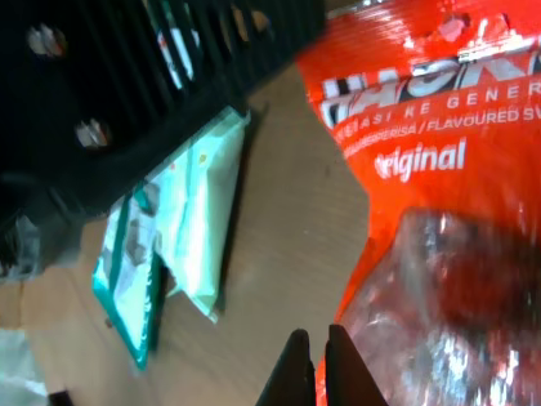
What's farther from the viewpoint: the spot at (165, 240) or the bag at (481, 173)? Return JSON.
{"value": "spot at (165, 240)"}
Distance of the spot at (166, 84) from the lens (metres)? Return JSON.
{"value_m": 0.098}
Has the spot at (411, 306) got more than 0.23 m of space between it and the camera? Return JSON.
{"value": false}
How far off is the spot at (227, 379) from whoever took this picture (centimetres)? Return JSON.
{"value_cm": 25.5}
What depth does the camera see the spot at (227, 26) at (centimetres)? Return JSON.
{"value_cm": 9.4}
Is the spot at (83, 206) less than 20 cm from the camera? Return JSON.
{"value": true}
